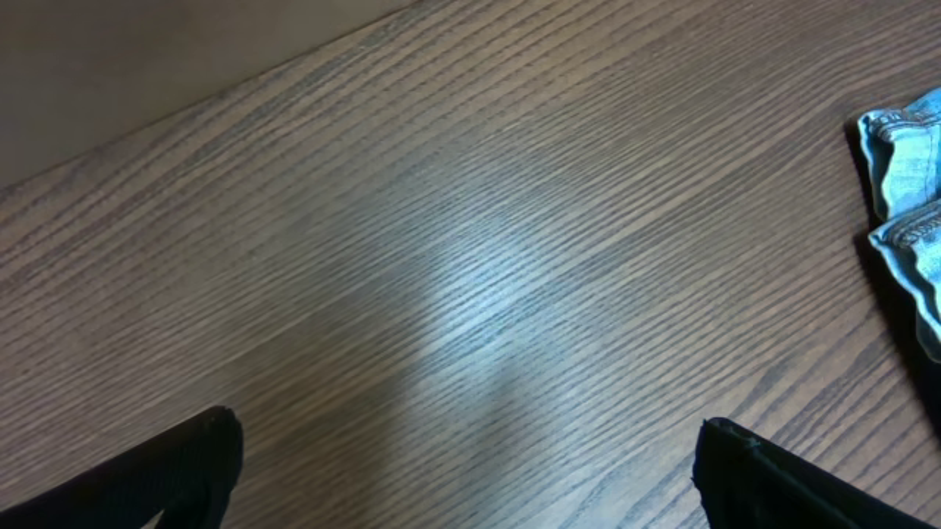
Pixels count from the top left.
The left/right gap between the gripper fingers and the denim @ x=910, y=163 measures 23.0 centimetres to the right.
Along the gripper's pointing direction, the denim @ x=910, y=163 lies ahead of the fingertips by 17.6 centimetres.
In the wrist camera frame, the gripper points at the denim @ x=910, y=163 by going up.
